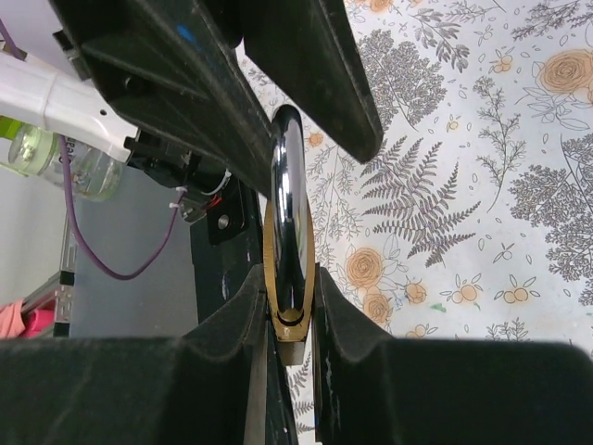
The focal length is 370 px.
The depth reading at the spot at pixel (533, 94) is 305 millimeters.
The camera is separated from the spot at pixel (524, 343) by 34 millimeters.
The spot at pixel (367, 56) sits 429 millimeters from the camera.
